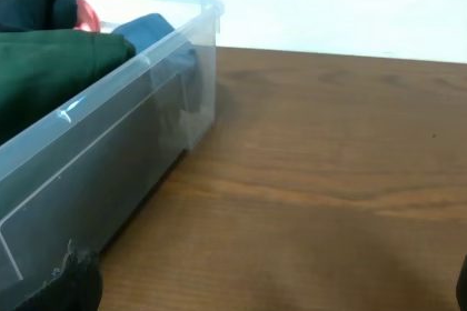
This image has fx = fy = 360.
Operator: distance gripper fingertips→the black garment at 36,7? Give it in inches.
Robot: 14.6 in
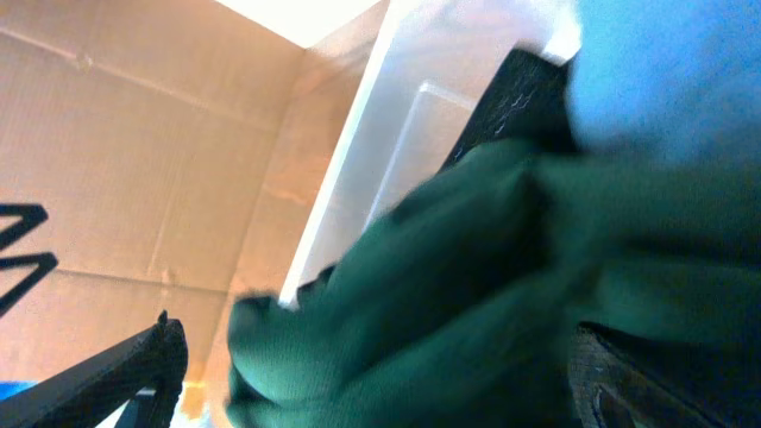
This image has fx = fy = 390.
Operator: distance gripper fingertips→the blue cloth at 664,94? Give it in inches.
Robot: 4.7 in
